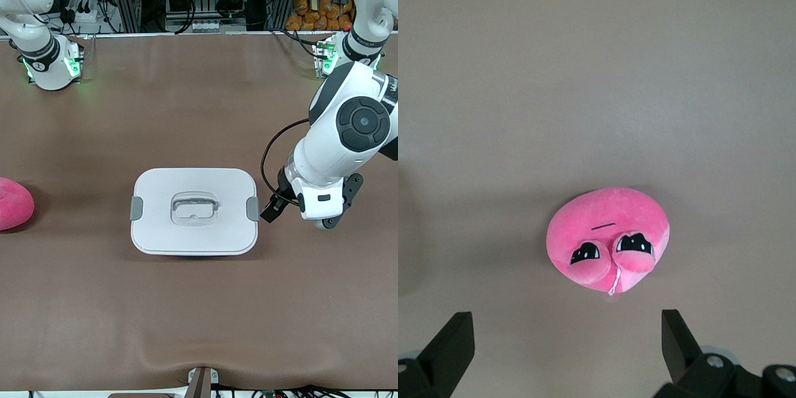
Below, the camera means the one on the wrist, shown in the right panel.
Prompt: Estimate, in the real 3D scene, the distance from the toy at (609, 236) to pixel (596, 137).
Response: They're about 0.196m apart.

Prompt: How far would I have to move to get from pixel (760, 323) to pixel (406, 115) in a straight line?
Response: It comes to 0.743m.

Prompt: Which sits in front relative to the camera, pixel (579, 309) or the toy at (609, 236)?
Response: The toy at (609, 236), it seems.

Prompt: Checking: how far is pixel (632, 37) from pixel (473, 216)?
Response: roughly 0.414m

